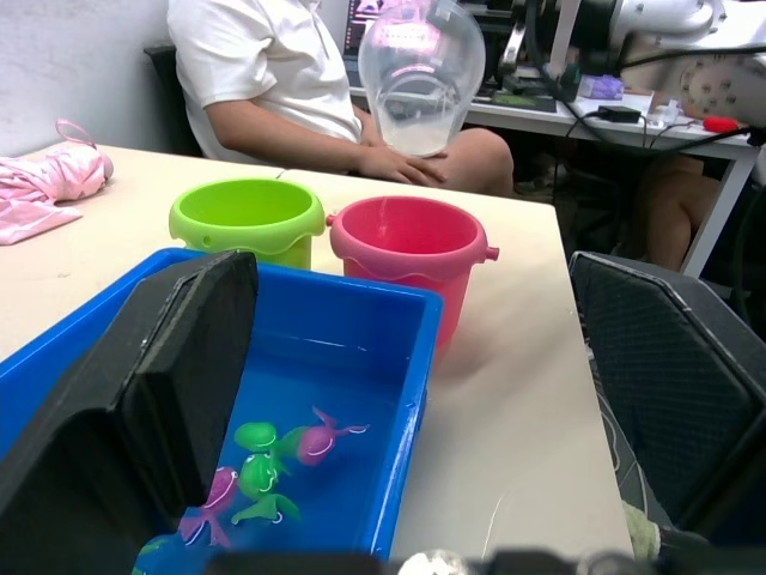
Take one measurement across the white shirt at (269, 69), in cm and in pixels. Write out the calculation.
Actual span ≈ 32.4 cm
Edge pixels: (183, 87), (340, 55)
Span in pixels = sqrt((340 - 183)^2 + (87 - 55)^2) = 160 px
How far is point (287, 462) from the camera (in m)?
0.25
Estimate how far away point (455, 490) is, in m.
0.27
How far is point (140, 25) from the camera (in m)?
0.93
